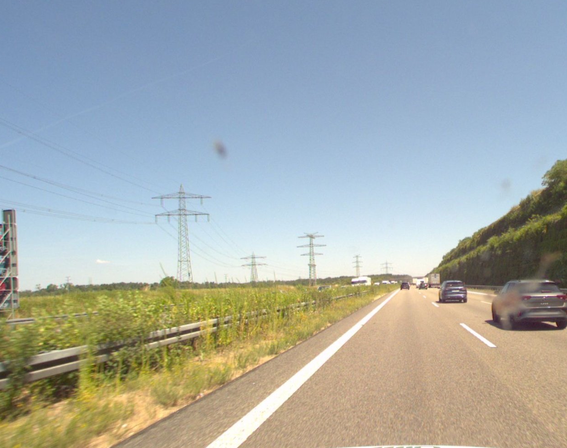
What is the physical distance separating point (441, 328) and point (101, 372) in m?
9.90

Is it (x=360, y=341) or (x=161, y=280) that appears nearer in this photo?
(x=161, y=280)

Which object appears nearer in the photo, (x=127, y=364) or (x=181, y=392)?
(x=181, y=392)

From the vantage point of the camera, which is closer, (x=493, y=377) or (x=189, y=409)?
(x=189, y=409)

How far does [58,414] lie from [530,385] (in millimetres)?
5835

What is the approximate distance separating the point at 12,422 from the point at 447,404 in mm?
4345

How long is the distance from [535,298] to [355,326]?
6667mm

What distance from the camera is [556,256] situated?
4209cm

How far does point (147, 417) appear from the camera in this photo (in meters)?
5.56

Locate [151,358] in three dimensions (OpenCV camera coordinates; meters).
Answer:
(-2.12, 2.28, 8.12)

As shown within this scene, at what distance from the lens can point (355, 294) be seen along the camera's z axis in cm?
3716

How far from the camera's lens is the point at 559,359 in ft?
23.3

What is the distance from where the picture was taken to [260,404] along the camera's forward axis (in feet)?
18.7

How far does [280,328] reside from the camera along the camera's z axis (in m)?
12.6

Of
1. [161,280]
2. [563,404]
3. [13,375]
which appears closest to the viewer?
[563,404]

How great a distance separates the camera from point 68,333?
22.6 feet

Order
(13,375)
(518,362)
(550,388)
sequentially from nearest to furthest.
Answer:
(550,388) < (13,375) < (518,362)

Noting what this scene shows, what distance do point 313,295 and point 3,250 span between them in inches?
818

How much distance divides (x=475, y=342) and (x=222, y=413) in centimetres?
700

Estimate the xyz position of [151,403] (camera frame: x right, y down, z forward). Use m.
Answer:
(-1.61, 2.31, 6.08)

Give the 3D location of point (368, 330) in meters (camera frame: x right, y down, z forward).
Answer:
(2.77, 3.36, 13.73)

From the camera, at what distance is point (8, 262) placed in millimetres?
32260

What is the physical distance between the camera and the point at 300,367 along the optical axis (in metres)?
8.06
